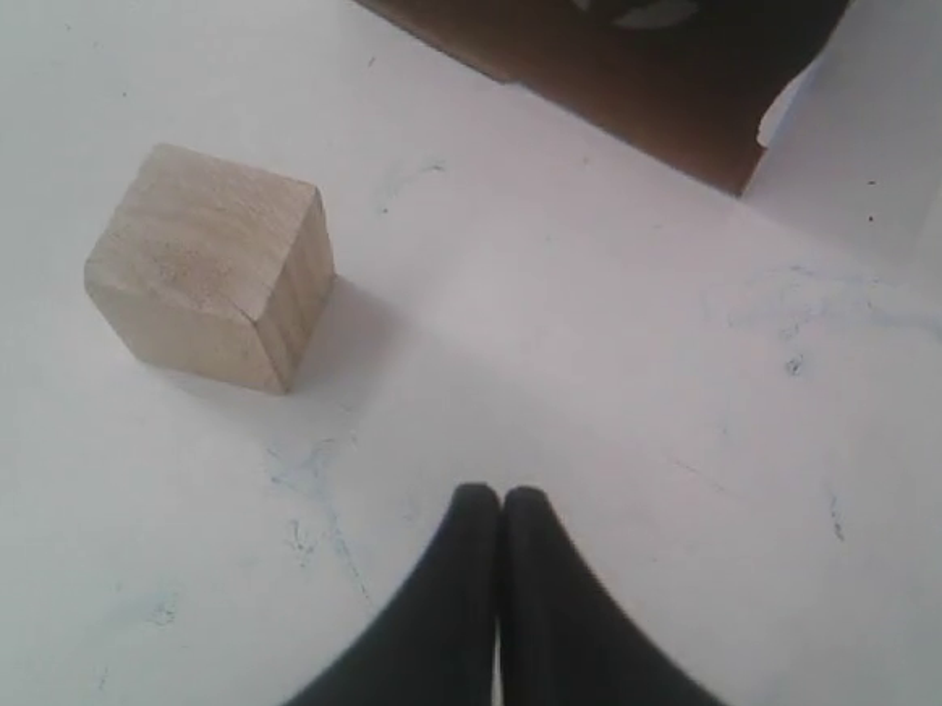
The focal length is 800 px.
Along the gripper's own up/down axis, how far is the cube from the gripper's pointing line (centimeters)? Answer in a sentence.
Answer:
In end-effector coordinates, the vertical delta from the gripper's pointing axis to the cube is 0.5 cm up.
Would the gripper have to move left or right to meet the cube? Answer in a sentence.
Answer:
With the gripper as reference, the cube sits to the left.
How far forward along the tool axis does the cube sit relative to the gripper's fingertips (centimeters)? Answer in a sentence.
Answer:
The approach-axis offset between the TCP and the cube is 16.7 cm.
